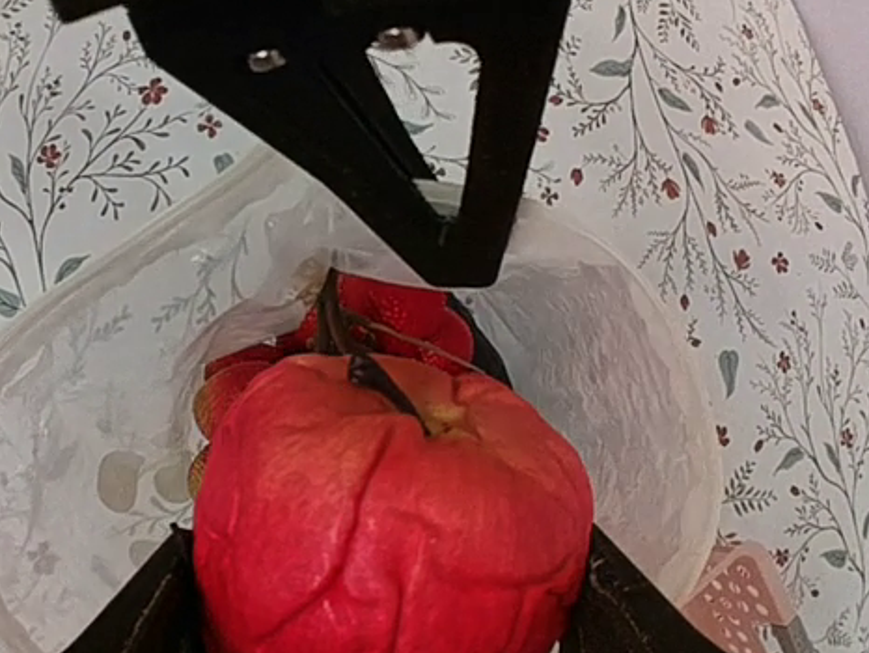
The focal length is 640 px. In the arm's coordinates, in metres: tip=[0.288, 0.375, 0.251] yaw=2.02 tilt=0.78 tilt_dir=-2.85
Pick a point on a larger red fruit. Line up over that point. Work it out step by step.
Larger red fruit: pixel (375, 553)
Going straight down, the gripper lands at: (383, 557)
Offset right in the picture ≈ -0.005 m
Offset up in the picture ≈ 0.007 m
Picture right, in the arm's axes = (cos(yaw), sin(yaw)) = (cos(2.02), sin(2.02)) = (-0.434, 0.901)
Picture up, in the arm's axes = (-sin(yaw), cos(yaw)) = (-0.901, -0.434)
Move = offset right * picture right + offset up * picture up = -0.005 * (-0.434, 0.901) + 0.007 * (-0.901, -0.434) = (-0.004, -0.008) m
Goal = tip + move = (0.288, 0.375) + (-0.004, -0.008) = (0.284, 0.367) m
Distance to move = sqrt((-0.004)^2 + (-0.008)^2) = 0.009 m
Already lined up (within 0.02 m)? 0.009 < 0.02, so yes
